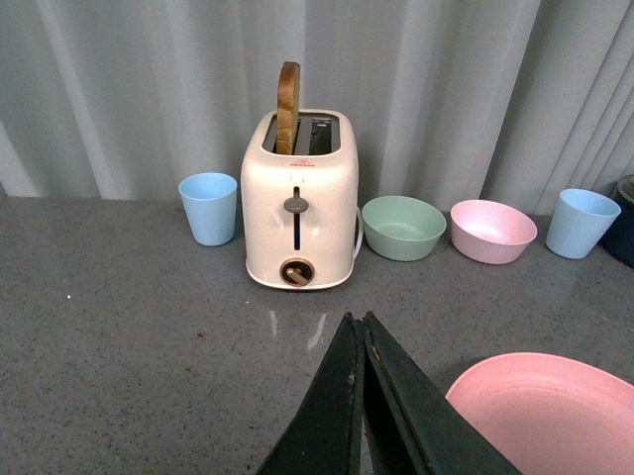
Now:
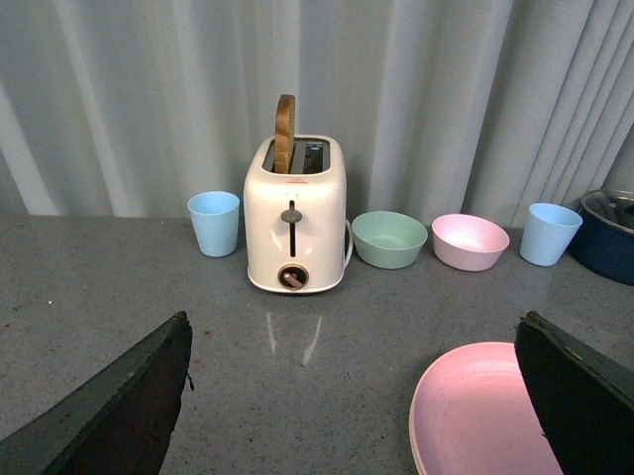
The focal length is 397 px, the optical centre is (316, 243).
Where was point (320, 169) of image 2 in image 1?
[328, 150]
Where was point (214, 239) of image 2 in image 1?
[209, 227]
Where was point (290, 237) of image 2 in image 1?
[294, 229]
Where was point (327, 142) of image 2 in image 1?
[336, 119]
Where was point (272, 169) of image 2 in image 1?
[274, 149]
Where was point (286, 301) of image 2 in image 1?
[289, 298]
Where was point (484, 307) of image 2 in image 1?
[510, 306]
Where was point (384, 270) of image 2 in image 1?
[398, 262]
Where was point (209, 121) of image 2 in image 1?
[203, 93]
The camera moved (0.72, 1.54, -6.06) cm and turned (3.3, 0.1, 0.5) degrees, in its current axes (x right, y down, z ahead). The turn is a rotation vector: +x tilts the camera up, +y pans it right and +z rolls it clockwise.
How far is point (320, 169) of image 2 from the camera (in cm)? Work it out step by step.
Match in image 1: (328, 150)
Lens distortion: small
With the camera's turn undone = (328, 150) rotated by (-3.3, -0.1, -0.5) degrees = (326, 174)
Shift in x = 326 − 320 = 6 px, too small to triangulate
Estimated depth ≈ 53.5 cm
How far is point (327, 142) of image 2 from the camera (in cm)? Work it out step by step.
Match in image 1: (336, 119)
Lens distortion: small
With the camera's turn undone = (336, 119) rotated by (-3.3, -0.1, -0.5) degrees = (334, 144)
Shift in x = 334 − 327 = 7 px, too small to triangulate
Estimated depth ≈ 60.5 cm
